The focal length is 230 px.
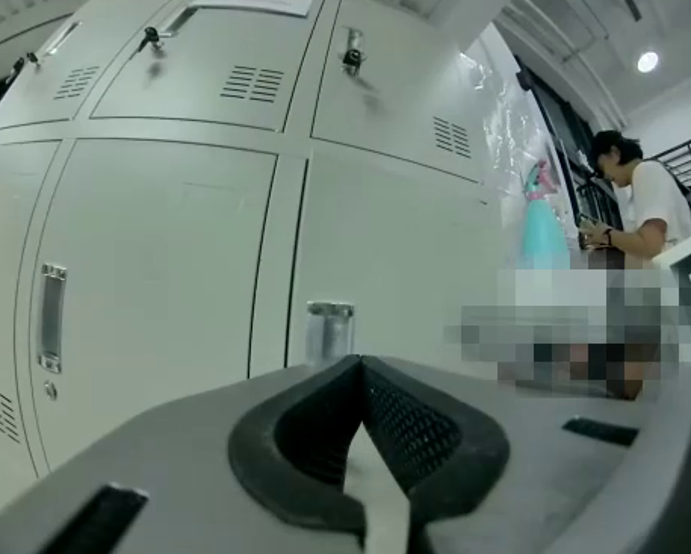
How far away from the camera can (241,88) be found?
0.672 feet

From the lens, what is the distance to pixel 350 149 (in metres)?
0.235

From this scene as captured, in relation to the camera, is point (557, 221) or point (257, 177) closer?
point (257, 177)

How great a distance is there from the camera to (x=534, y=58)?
2.039 m

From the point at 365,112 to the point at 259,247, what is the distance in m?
0.213

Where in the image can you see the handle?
[327, 329]

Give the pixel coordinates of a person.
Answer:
[629, 182]

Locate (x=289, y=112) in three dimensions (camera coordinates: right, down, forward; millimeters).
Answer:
(-67, -185, 218)

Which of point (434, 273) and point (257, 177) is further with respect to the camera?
point (434, 273)

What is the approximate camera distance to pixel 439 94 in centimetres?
28.8

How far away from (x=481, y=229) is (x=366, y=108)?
0.743ft

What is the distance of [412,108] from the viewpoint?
26.7 cm

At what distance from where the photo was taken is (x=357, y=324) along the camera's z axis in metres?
0.221

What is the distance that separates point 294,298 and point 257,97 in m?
0.232

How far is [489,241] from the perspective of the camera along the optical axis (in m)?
0.280

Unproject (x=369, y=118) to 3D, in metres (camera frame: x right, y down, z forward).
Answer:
(0.029, -0.199, 0.246)

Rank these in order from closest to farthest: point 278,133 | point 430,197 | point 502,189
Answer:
1. point 278,133
2. point 430,197
3. point 502,189

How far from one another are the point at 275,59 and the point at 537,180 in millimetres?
489

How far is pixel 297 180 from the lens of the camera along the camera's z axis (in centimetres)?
21.6
